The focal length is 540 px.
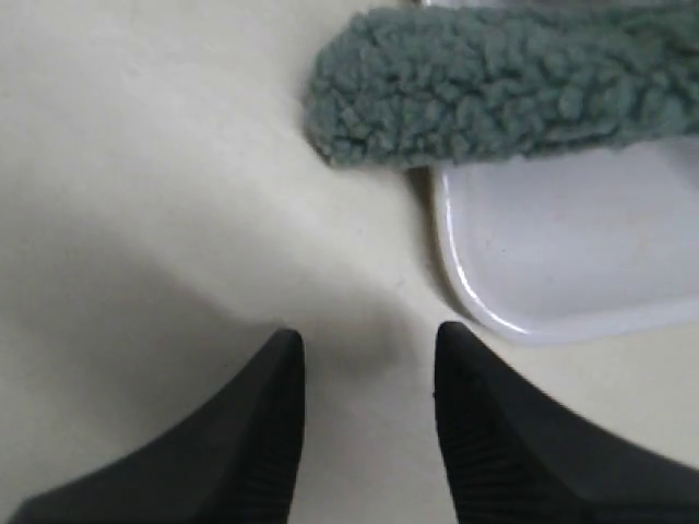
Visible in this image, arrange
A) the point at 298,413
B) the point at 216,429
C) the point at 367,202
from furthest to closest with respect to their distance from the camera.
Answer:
the point at 367,202
the point at 298,413
the point at 216,429

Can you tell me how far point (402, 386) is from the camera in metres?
0.14

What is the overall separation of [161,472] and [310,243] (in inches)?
2.83

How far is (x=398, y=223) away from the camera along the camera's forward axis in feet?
0.45

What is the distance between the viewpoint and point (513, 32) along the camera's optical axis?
93mm

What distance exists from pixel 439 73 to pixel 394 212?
0.148ft

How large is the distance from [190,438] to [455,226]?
81mm

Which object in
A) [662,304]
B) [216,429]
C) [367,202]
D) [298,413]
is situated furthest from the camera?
[662,304]

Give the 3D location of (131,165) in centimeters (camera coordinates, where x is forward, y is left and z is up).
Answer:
(11.8, 4.7, 1.6)

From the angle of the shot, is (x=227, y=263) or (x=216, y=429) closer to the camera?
(x=216, y=429)

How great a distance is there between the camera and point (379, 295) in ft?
0.45

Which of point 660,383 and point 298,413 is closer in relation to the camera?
point 298,413

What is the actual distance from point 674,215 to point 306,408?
119 mm

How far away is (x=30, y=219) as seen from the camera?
114 millimetres

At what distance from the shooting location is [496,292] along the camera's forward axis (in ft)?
0.47

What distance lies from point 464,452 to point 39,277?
0.09 metres

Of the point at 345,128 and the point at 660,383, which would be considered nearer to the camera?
the point at 345,128

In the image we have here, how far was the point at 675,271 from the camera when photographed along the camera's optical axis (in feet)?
0.52

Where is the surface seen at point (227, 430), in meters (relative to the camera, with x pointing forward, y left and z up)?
(0.076, 0.017, -0.027)

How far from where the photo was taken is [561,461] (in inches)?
2.50

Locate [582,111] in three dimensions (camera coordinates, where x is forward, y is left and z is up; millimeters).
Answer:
(83, -36, 20)

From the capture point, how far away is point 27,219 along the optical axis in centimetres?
11.4

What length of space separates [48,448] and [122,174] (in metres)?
0.06
